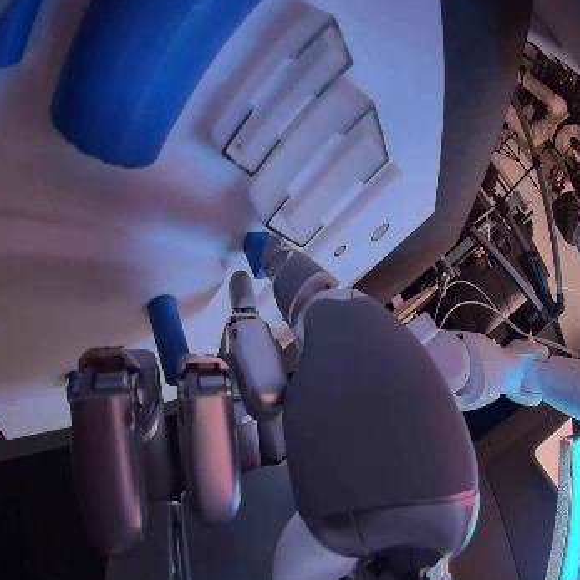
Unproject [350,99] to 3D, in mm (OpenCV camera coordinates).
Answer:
(25, -68, 86)

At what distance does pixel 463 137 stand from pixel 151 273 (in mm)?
282

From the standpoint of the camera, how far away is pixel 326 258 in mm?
196

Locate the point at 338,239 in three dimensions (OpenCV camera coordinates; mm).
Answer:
(40, -34, 183)

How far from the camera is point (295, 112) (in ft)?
0.274

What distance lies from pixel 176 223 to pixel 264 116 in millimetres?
58

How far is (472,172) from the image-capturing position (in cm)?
24.5

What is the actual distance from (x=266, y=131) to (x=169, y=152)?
4.0 cm

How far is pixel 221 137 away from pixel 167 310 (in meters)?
0.073

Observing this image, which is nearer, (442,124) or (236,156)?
(236,156)

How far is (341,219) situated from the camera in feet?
0.560

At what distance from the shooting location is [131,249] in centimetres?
9.0

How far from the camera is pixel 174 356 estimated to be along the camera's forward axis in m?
0.098

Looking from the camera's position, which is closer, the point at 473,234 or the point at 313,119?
the point at 313,119

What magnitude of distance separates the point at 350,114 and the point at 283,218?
0.061m

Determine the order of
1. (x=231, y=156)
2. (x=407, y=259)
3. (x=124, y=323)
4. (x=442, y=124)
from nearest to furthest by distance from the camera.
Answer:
(x=231, y=156)
(x=124, y=323)
(x=442, y=124)
(x=407, y=259)

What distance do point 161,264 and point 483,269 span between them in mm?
1634

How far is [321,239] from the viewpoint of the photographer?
0.589ft

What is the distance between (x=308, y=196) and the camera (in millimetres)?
134

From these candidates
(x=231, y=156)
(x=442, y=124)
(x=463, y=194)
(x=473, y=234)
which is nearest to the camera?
(x=231, y=156)

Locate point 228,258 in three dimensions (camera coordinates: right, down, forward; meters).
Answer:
(-0.039, -0.017, 0.142)

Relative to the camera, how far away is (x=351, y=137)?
11.8cm

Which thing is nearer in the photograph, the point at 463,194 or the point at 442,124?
the point at 442,124
